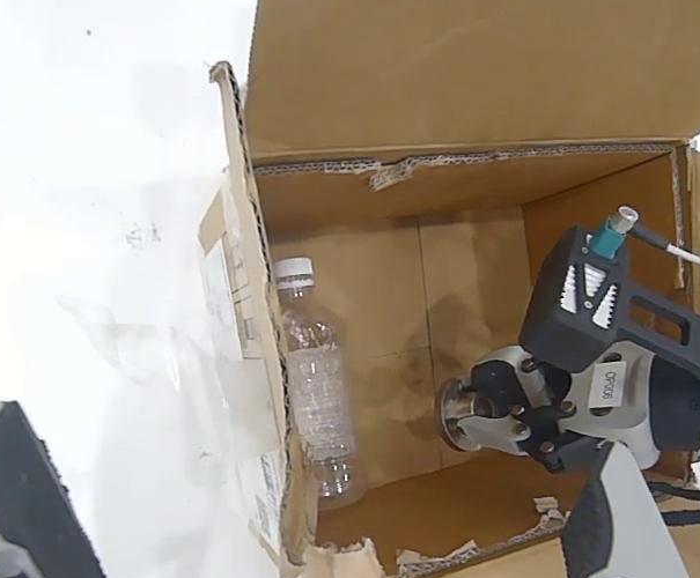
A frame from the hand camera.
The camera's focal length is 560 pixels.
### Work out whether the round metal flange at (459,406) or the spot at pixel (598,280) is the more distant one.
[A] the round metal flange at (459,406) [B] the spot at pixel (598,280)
A

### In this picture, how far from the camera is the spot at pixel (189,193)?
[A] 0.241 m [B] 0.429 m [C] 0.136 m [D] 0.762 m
B

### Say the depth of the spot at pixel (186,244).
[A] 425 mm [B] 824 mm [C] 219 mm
A

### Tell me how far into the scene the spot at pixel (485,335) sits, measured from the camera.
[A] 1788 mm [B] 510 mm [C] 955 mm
B

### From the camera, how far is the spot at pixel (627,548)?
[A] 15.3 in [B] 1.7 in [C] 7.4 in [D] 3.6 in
D

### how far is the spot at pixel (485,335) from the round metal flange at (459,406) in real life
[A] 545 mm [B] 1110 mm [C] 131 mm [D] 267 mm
C

